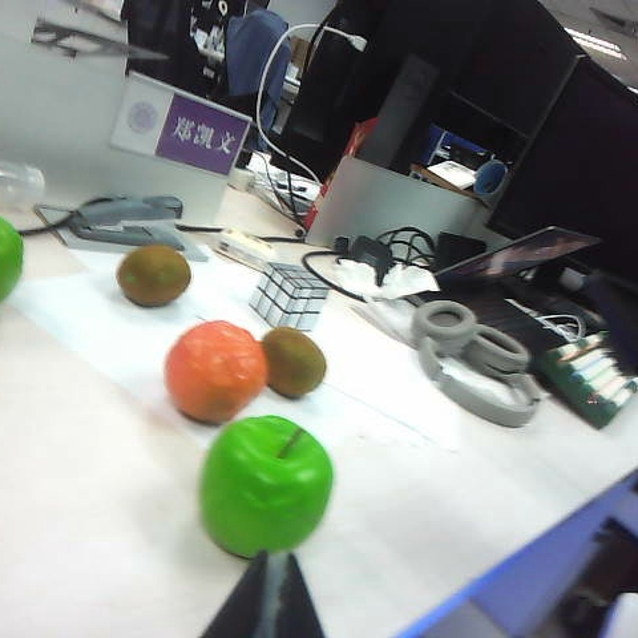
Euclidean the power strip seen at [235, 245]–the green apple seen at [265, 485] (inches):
20.4
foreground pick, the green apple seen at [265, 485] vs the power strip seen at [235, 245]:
green apple
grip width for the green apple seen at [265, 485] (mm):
74
